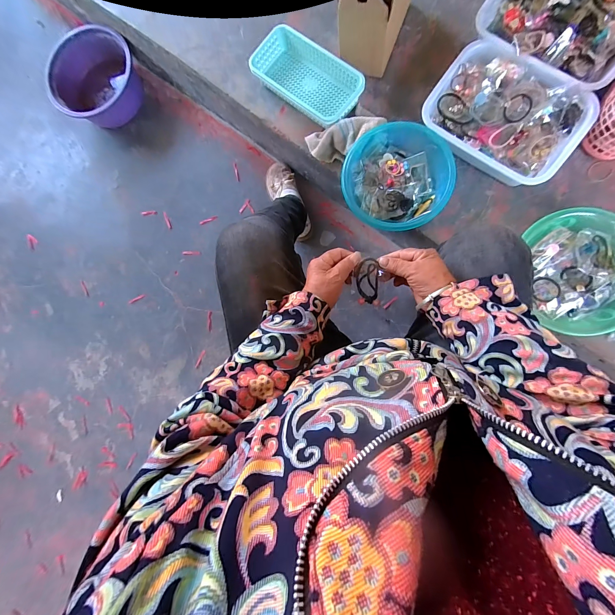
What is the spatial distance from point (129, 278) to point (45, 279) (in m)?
0.320

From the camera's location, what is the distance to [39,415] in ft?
3.060

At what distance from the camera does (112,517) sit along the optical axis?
0.712ft

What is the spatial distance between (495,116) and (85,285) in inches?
47.30

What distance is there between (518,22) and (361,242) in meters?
0.534

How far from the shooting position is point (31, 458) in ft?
3.122

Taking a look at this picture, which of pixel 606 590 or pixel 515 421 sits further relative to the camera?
pixel 515 421

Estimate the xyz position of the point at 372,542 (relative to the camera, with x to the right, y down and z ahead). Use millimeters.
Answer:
(27, 98, 118)

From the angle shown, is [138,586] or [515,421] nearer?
[138,586]

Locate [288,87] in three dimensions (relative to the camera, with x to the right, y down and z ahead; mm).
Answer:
(-45, -528, 680)

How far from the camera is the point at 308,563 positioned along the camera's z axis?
0.121m

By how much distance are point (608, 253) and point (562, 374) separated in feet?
1.502

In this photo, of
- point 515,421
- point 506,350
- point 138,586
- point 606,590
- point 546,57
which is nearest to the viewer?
point 606,590

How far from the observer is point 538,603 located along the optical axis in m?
0.128

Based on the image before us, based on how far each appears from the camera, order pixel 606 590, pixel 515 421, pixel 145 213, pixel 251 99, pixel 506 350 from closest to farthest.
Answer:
pixel 606 590 → pixel 515 421 → pixel 506 350 → pixel 251 99 → pixel 145 213

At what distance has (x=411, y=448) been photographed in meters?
0.140

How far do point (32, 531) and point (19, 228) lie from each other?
102.7 centimetres

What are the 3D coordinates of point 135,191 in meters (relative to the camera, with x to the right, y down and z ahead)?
(-0.563, -0.380, 0.931)

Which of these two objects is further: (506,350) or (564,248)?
(564,248)

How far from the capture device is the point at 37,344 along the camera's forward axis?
0.943 metres

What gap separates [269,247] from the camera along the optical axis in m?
0.438

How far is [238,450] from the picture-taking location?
0.226 m

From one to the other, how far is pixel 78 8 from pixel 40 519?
168.5 centimetres
